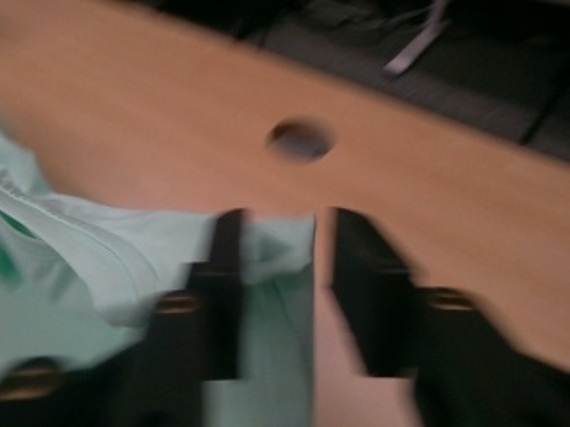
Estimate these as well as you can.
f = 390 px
Question: Which is farther from the spot the photo was taken from, the spot at 382,168 or the spot at 360,29?
Answer: the spot at 360,29

Question: Answer this for the image: the spot at 401,201 closer to the camera than the spot at 236,111? True or false?
Answer: true

Question: What's the depth to the spot at 248,168? Round it.
Answer: roughly 26 cm

Question: From the camera's point of view, is the spot at 207,162 more than 10 cm away? True or false?
Answer: true

Question: What's the depth of the spot at 472,143 in this frame? Round it.
Answer: roughly 30 cm

Question: If you measured straight from the spot at 207,162 to the spot at 472,143 with a ruler, what would you get? Round it.
Answer: roughly 19 cm

